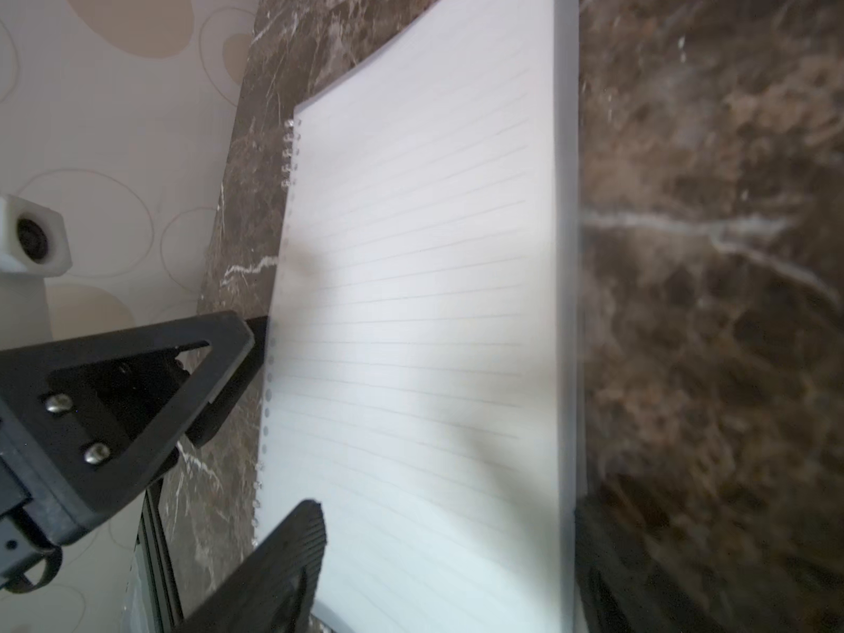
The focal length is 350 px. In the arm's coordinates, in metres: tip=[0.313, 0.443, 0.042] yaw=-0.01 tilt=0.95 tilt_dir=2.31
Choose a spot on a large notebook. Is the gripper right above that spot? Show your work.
Large notebook: pixel (419, 429)
Where the gripper would land: (500, 496)
Error right in the image ≈ -0.034 m
Error up in the image ≈ 0.016 m
Image right, in the arm's axes = (cos(yaw), sin(yaw)) = (cos(-0.01), sin(-0.01)) = (1.000, -0.010)
Image up, in the arm's axes = (-sin(yaw), cos(yaw)) = (0.010, 1.000)
Move = error right * image right + error up * image up = -0.034 * (1.000, -0.010) + 0.016 * (0.010, 1.000) = (-0.034, 0.016) m
Goal = tip + move = (0.313, 0.443) + (-0.034, 0.016) = (0.279, 0.459) m
Distance to move = sqrt((-0.034)^2 + 0.016^2) = 0.038 m
Lined up (within 0.02 m)? 0.038 >= 0.02, so no
